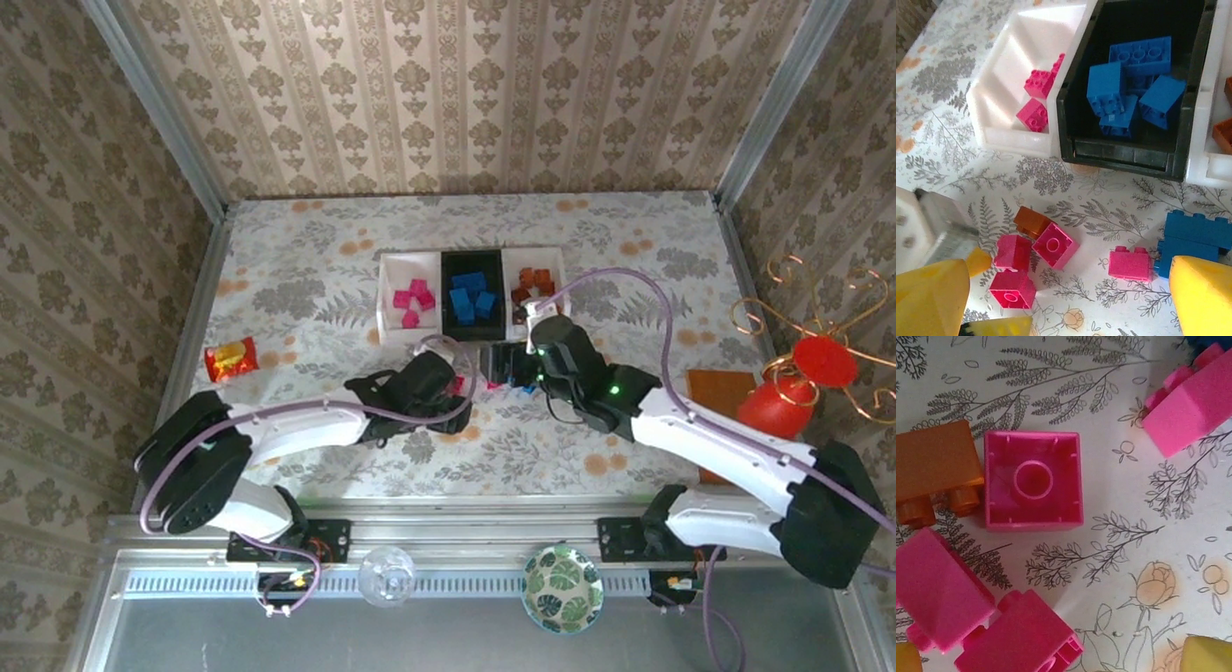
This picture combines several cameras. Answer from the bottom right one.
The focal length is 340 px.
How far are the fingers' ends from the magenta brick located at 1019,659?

Roughly 9 millimetres

